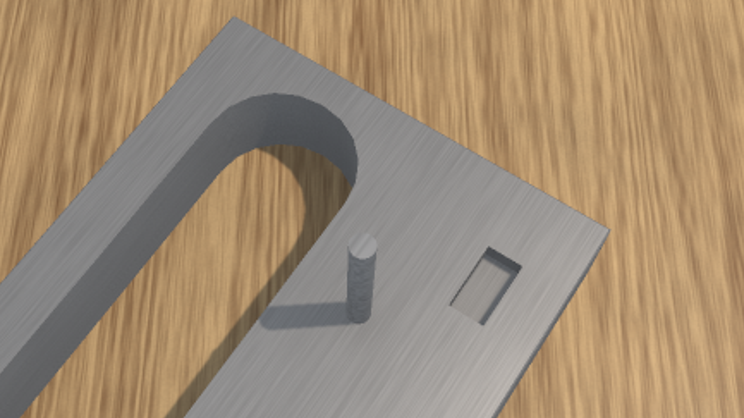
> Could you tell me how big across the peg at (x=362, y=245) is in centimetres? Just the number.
0.7
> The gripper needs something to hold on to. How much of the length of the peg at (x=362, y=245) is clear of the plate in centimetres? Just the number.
4.2
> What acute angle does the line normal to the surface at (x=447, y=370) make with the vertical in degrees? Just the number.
0
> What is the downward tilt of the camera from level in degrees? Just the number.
63
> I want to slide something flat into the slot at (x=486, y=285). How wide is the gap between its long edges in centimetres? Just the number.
1.1
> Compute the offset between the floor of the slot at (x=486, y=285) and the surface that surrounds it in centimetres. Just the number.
0.5
